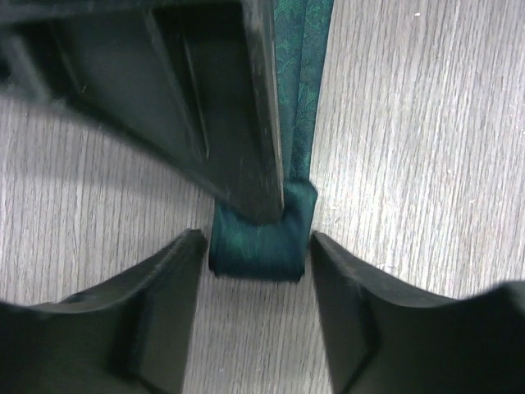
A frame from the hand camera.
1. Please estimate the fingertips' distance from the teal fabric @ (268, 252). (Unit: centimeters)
roughly 2.1 cm
